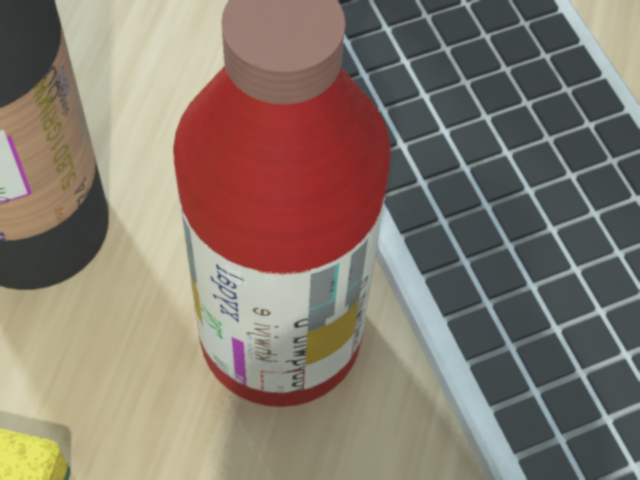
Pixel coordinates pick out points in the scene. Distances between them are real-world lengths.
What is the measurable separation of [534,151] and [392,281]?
8.1 cm

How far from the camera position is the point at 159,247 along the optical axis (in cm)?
44.8

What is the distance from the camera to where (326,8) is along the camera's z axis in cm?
27.7

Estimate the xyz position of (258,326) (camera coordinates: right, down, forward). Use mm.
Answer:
(-19, 27, 357)

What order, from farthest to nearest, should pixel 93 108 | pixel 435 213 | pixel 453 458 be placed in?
pixel 93 108
pixel 435 213
pixel 453 458

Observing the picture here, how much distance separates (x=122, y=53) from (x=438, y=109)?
141mm

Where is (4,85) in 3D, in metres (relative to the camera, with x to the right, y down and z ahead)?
(-0.092, -0.045, 0.332)

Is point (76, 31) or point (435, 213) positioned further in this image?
point (76, 31)

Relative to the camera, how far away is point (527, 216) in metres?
0.441

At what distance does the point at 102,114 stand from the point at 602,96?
0.209 metres

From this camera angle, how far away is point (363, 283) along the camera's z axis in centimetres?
36.1

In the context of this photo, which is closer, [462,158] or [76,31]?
[462,158]

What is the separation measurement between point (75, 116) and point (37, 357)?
99 millimetres

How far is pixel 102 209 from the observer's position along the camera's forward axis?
437mm

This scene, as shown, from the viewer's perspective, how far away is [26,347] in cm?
42.5

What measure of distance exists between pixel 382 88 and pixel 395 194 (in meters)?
0.051

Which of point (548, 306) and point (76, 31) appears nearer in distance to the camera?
point (548, 306)

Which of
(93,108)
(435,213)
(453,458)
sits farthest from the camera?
(93,108)

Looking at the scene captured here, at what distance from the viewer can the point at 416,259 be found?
0.430m

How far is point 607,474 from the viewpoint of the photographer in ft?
1.291

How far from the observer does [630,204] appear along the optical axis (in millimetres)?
445

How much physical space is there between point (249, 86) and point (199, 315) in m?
0.131

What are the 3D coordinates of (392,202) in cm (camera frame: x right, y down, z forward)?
(2.8, -1.5, 44.2)
